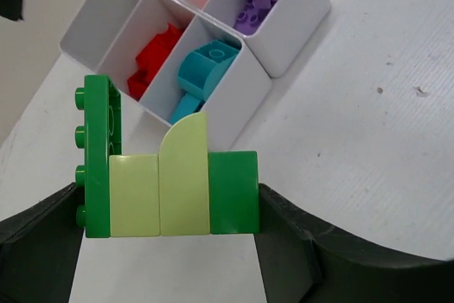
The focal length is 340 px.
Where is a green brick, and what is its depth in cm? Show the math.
Position in the image: (233, 170)
Opposite edges: (232, 152), (234, 233)
Apparent size = √((234 − 232)² + (233 − 152)²) = 81 px
Physical size ≈ 3.0 cm
Distance from the camera = focal length × physical size ÷ apparent size = 340 × 3.0 ÷ 81 = 12.6 cm
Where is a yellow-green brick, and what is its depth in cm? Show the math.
Position in the image: (132, 174)
Opposite edges: (133, 155), (135, 236)
Apparent size = √((135 − 133)² + (236 − 155)²) = 81 px
Physical size ≈ 3.0 cm
Distance from the camera = focal length × physical size ÷ apparent size = 340 × 3.0 ÷ 81 = 12.6 cm
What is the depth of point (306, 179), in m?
0.285
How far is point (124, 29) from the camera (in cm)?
30.9
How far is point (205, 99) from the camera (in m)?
0.281
